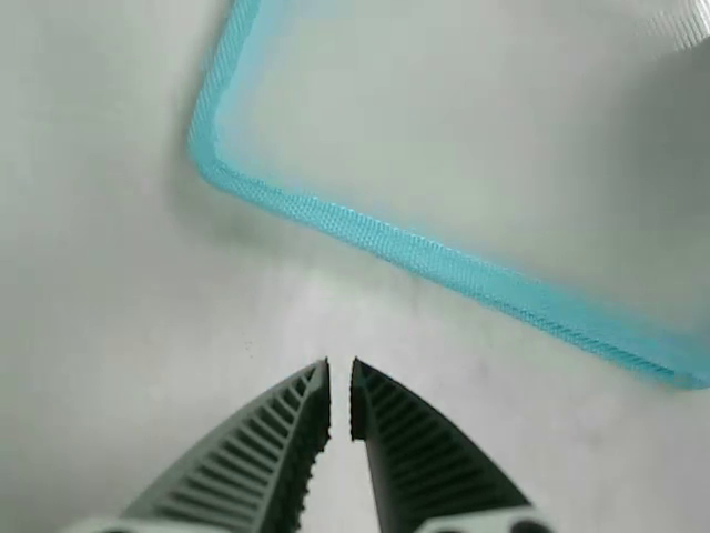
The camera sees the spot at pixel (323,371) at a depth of 4.9 inches.
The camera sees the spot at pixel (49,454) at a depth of 7.8 inches.
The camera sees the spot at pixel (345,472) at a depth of 7.5 inches.
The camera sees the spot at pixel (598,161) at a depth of 7.2 inches.
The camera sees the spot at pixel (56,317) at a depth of 7.8 inches.
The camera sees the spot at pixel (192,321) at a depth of 7.6 inches.
